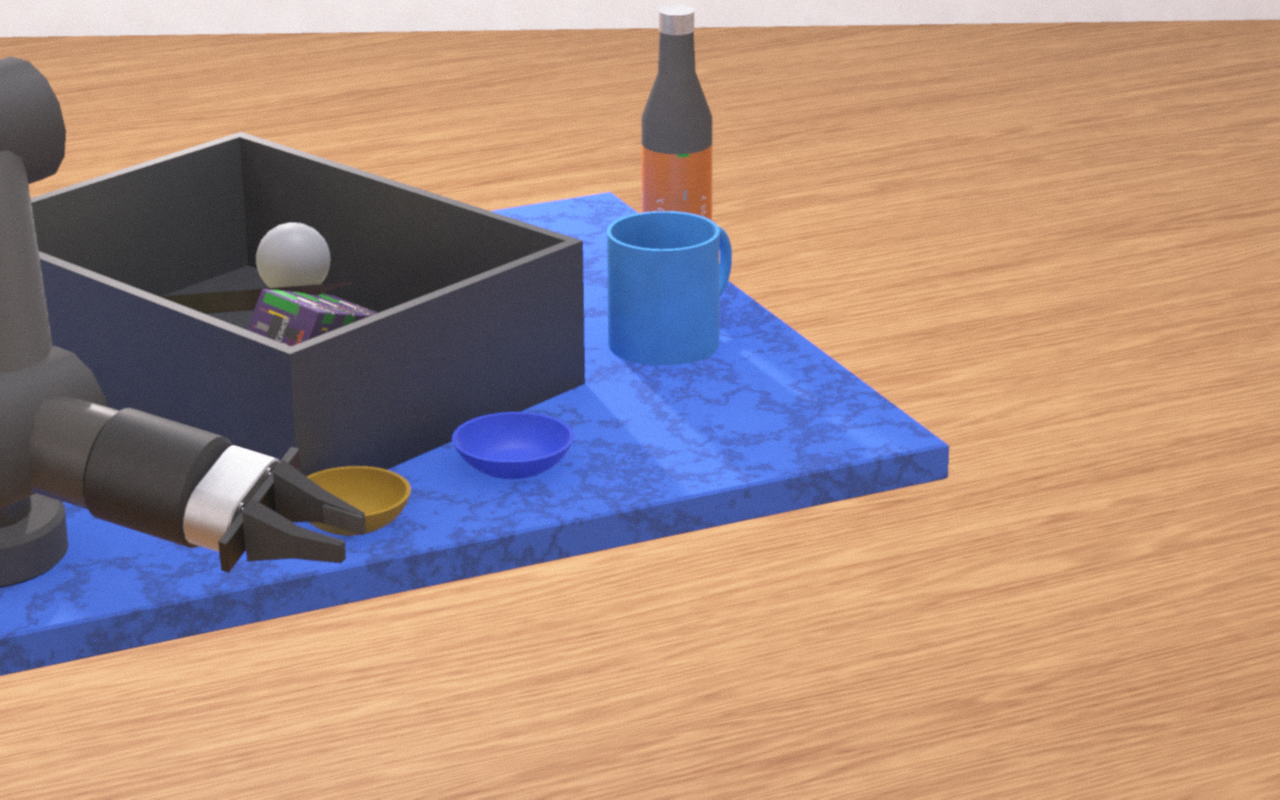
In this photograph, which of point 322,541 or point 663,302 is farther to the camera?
point 663,302

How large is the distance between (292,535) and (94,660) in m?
1.510

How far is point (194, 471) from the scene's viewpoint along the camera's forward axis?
5.814ft

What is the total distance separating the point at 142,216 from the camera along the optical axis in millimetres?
2461

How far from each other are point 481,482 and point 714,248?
1.023 ft

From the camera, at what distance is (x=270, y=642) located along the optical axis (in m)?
3.243

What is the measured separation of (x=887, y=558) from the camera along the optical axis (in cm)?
341.9

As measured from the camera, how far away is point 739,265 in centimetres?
428.3

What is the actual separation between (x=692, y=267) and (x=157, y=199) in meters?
0.466

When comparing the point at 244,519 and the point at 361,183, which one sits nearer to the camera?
the point at 244,519

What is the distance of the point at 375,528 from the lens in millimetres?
2072

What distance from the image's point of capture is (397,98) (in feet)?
16.450

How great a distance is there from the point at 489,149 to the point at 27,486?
9.807ft

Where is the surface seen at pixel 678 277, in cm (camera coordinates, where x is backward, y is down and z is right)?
(-233.4, -9.6, 3.0)

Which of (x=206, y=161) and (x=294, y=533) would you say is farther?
(x=206, y=161)

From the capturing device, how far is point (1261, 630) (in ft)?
10.670

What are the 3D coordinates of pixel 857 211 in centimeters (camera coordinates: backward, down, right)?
(-448.8, -28.5, 32.9)
